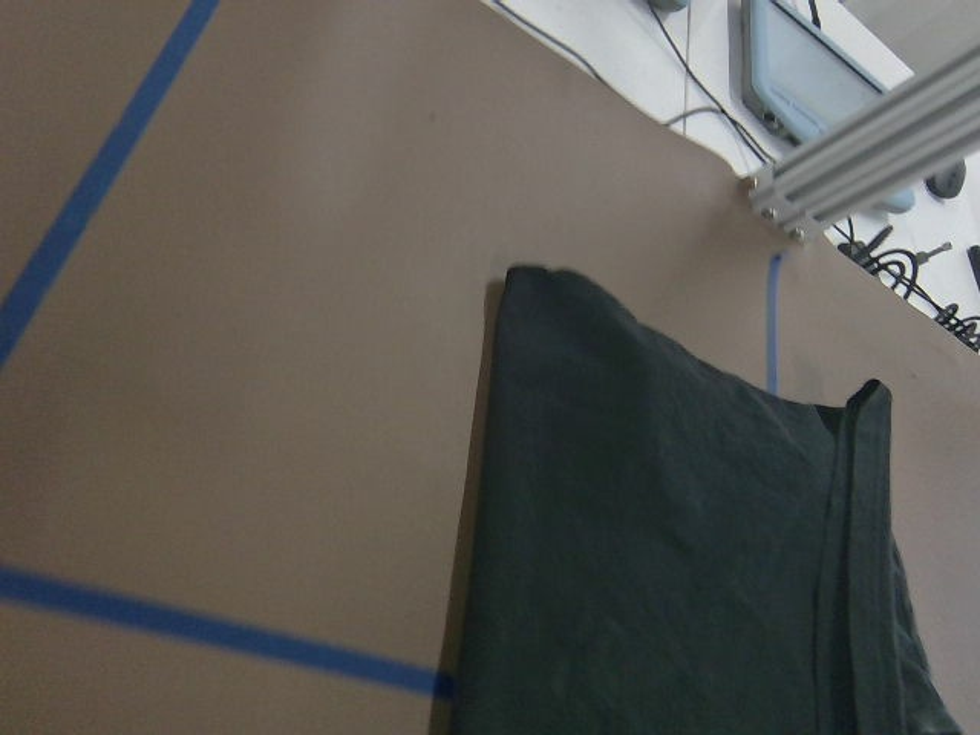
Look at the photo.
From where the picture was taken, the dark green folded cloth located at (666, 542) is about 375mm away.
